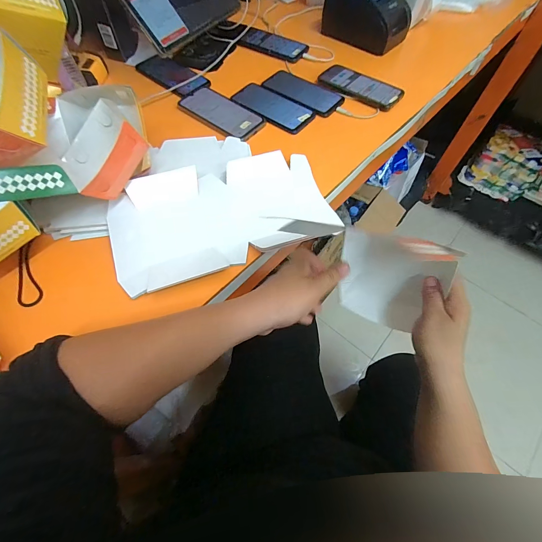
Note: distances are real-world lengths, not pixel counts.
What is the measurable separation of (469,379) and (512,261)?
23.12 inches

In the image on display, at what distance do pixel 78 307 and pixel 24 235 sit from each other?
0.105 m

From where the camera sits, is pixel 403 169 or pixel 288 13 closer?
pixel 288 13

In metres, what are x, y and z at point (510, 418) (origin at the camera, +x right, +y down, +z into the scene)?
(0.932, 0.573, 1.143)

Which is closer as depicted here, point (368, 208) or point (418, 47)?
point (418, 47)

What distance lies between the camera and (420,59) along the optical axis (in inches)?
28.13

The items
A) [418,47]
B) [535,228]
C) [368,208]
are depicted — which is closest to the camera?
[418,47]

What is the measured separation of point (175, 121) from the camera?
1.811 feet

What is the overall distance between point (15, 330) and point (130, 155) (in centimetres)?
25.1

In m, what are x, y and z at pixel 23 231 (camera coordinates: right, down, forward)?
(-0.296, -0.047, 0.351)

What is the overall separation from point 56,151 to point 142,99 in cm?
24.2

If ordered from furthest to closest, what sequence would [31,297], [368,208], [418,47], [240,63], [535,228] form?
[535,228]
[368,208]
[418,47]
[240,63]
[31,297]

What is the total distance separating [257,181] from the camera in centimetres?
46.6

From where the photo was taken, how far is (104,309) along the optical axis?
383 mm

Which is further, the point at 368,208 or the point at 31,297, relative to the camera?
the point at 368,208

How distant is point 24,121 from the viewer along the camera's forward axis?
291 mm

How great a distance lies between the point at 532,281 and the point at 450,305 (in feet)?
4.562

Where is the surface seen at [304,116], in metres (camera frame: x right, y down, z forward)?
(0.065, -0.295, 0.560)

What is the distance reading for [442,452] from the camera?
336 mm

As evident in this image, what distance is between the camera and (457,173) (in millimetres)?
1377

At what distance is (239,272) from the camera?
0.404m

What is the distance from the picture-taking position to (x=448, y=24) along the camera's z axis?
0.797 meters

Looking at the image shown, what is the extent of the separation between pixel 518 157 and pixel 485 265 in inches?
19.32
